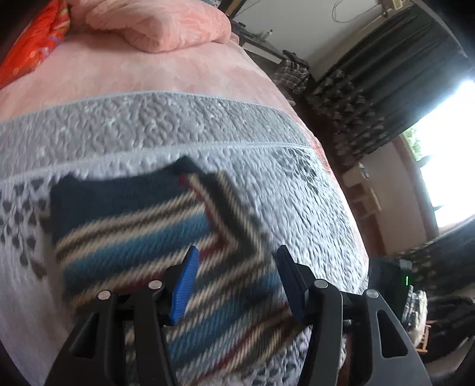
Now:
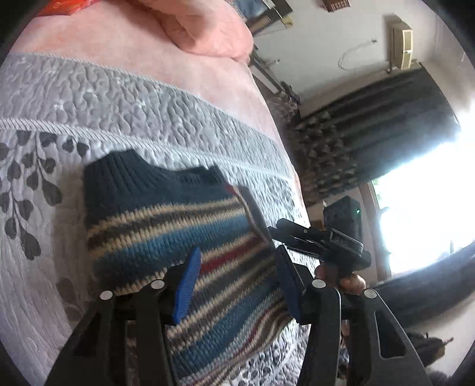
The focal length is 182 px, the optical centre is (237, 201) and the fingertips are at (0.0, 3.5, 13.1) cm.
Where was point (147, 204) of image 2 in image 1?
[102, 218]
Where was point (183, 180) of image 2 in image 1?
[143, 183]
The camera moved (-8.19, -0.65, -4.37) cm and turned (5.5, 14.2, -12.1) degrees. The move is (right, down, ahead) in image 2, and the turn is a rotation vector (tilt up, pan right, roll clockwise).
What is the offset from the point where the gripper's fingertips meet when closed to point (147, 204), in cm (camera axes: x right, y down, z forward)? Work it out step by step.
In image 1: (102, 218)
Lens distortion: too large to triangulate
Depth by eye ≈ 14.8 cm
Right of the camera ≈ -8.1 cm
Down from the camera ≈ 0.3 cm
From the fingertips = (right, down, depth) − fingertips = (-8.1, 0.3, 14.8) − (0.0, 3.5, 13.1) = (-8.1, -3.2, 1.7) cm
Between the fingers? no
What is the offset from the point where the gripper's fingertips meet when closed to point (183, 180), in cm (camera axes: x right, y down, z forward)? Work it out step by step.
In image 1: (143, 183)
Lens distortion: noticeable, but triangulation still works here
With the camera's turn undone = (143, 183) rotated by (-5.5, -14.2, 12.1) degrees = (83, 171)
Parallax in x = 83 − 183 = -100 px
Pixels from centre = 83 − 237 = -154 px
Depth = (focal length × move right − pixels from centre × move ahead) ÷ parallax = (182 × (-8.19) − (-154) × (-4.37)) ÷ (-100) = (-1490.58 − 672.98) ÷ (-100) = -2163.56 ÷ (-100) = 21.6 cm
Right of the camera ≈ -6.7 cm
Down from the camera ≈ -2.5 cm
From the fingertips = (right, down, depth) − fingertips = (-6.7, -2.5, 21.6) − (0.0, 3.5, 13.1) = (-6.7, -6.0, 8.5) cm
Between the fingers? no
